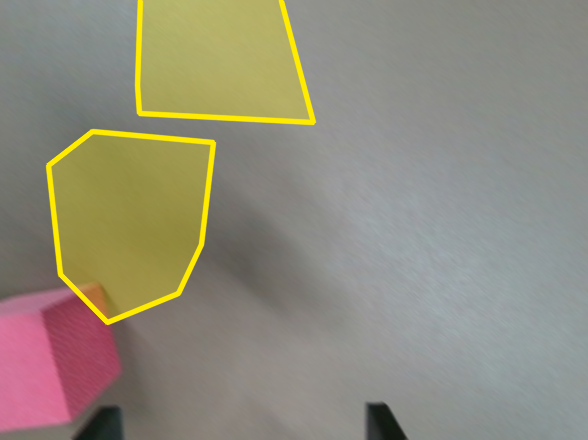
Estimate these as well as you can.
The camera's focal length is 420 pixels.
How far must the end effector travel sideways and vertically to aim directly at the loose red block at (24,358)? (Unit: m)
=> 0.110 m to the left / 0.006 m up.
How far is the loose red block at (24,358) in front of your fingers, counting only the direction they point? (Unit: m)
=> 0.039 m.
